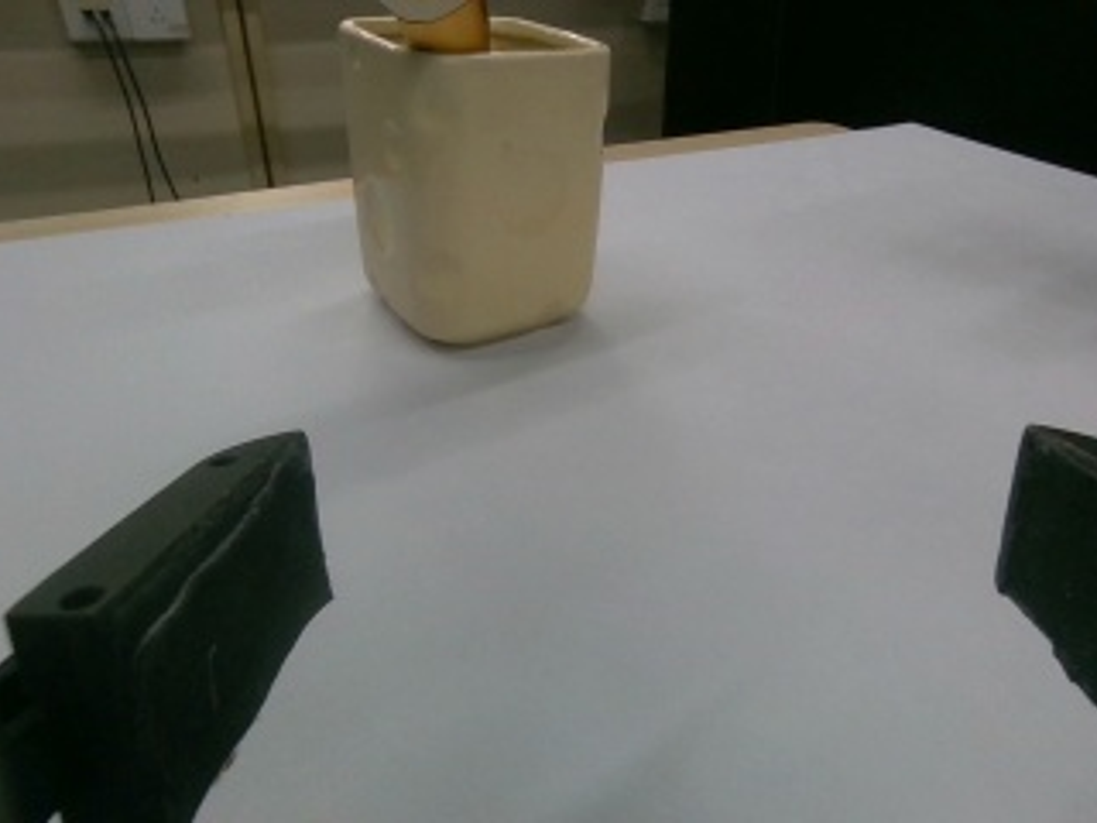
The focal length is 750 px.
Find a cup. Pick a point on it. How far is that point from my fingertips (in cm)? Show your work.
Where the fingertips would meet: pixel (650, 461), depth ≈ 11.4 cm
Cup: pixel (471, 128), depth ≈ 24.6 cm
Forward = object depth - fingertip depth = 24.6 - 11.4 = 13.2 cm
Right of the fingertips ≈ -4.8 cm
Down from the fingertips ≈ -10.1 cm
Straight-line distance = √(forward² + right² + down²) = √(13.2² + (-4.8)² + (-10.1)²) = 17.3 cm
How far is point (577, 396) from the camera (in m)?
0.278
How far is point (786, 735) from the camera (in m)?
0.168
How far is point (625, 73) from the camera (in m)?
1.811
